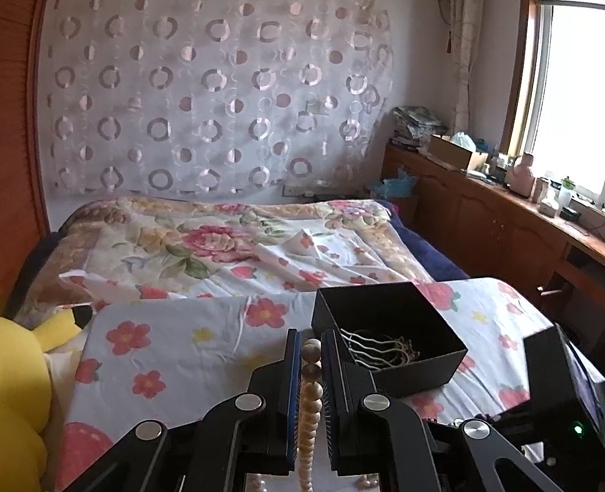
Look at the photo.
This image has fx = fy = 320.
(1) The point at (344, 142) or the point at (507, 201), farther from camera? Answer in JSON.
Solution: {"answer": "point at (344, 142)"}
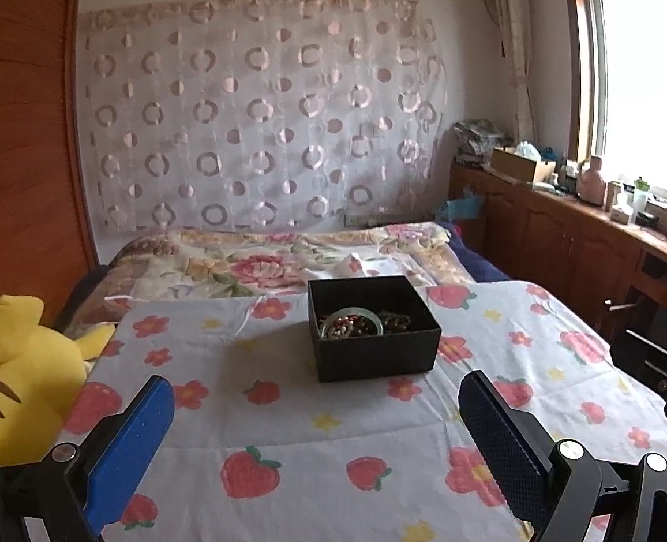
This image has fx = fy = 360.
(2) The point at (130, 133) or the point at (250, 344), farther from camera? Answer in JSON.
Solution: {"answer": "point at (130, 133)"}
